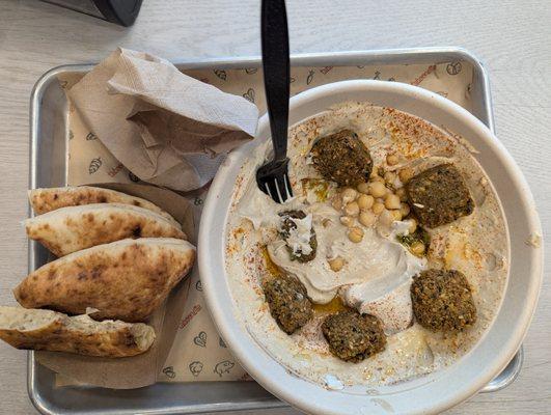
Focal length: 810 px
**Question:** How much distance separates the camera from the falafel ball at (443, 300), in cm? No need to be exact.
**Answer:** About 53 centimetres from the camera.

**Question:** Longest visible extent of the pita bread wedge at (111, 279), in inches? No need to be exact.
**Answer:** Roughly 4 inches at its longest.

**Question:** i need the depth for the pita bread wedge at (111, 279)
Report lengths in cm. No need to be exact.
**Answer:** I'd say 51 centimetres.

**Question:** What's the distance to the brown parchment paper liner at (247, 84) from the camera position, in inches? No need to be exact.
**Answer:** Roughly 23 inches from the viewpoint.

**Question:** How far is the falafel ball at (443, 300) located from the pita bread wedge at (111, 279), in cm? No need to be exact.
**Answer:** Roughly 22 centimetres.

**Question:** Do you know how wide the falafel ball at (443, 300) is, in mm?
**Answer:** Somewhere near 43 millimetres.

